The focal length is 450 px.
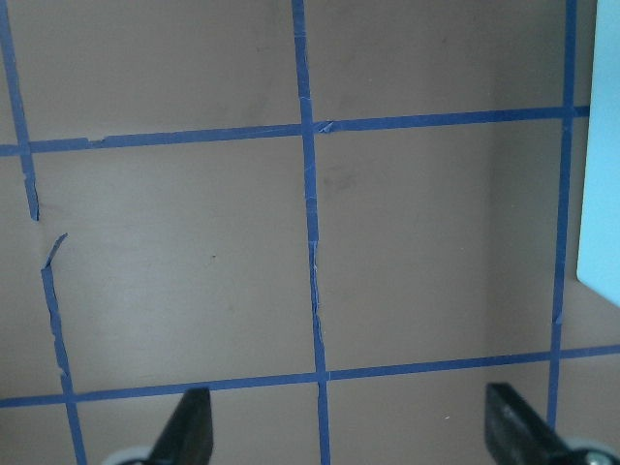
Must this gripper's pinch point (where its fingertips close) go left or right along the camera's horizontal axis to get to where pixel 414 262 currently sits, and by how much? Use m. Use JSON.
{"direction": "right", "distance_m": 0.086}

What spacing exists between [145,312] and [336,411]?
8.45 inches

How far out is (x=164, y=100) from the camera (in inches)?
15.30

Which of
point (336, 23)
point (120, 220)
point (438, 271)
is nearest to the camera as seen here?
point (336, 23)

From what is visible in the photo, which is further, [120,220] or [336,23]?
[120,220]

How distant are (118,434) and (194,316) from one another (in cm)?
15.0

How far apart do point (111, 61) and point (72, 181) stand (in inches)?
4.34

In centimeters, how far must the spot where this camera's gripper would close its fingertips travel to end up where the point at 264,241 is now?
27.0

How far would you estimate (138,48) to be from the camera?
379mm

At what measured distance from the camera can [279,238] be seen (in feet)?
1.379

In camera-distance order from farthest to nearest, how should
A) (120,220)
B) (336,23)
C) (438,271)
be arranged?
1. (438,271)
2. (120,220)
3. (336,23)

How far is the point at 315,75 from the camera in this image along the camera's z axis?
39.1 cm

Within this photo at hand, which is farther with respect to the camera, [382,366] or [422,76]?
[382,366]

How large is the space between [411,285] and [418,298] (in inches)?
0.62

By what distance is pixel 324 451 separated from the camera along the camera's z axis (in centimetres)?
47.1

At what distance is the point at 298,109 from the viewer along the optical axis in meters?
0.397

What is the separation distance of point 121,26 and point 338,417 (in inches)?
16.38

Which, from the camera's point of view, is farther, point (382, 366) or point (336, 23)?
point (382, 366)

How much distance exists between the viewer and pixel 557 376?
467 millimetres

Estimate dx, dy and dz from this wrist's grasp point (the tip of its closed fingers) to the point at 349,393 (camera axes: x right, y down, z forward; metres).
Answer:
(0.026, 0.106, 0.298)

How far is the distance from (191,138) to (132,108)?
55 mm

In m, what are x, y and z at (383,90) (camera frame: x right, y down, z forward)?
(0.063, -0.125, 0.397)

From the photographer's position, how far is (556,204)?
42.8 cm

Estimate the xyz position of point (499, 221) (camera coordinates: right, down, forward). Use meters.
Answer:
(0.178, -0.011, 0.428)

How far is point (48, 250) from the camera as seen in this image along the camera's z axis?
16.17 inches

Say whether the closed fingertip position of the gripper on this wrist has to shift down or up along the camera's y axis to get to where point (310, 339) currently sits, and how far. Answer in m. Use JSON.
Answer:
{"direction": "down", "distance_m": 0.048}

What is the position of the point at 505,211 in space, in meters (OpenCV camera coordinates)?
(0.183, -0.020, 0.427)
